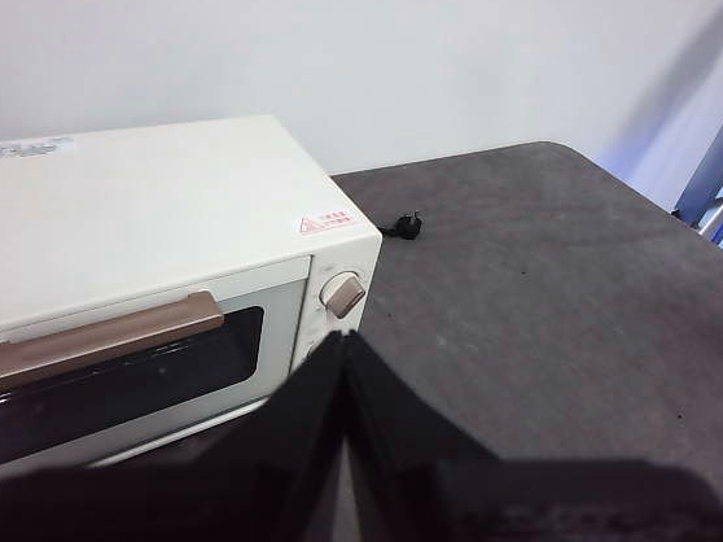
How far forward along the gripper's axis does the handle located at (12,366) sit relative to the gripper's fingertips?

17.5 centimetres

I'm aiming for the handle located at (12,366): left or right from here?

Left

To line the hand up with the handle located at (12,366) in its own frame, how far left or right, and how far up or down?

18.4 centimetres to the left and 11.3 centimetres down

